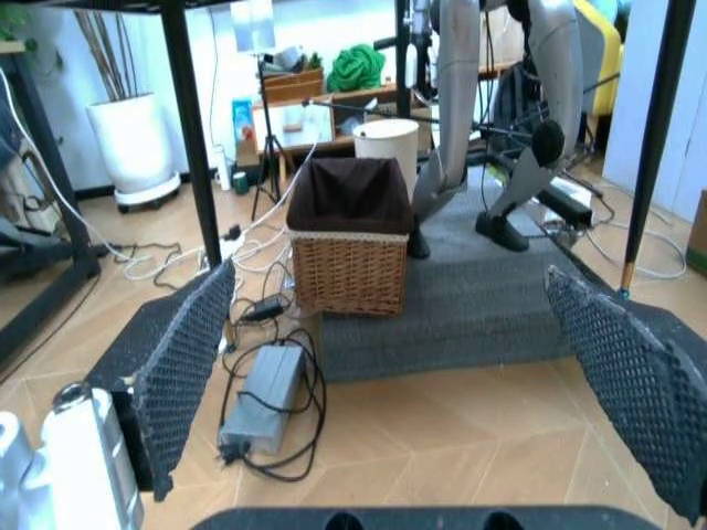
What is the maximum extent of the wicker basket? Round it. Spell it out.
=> twenty-nine centimetres
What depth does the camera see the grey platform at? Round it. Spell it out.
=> ninety-eight centimetres
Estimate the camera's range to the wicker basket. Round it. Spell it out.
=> ninety-five centimetres
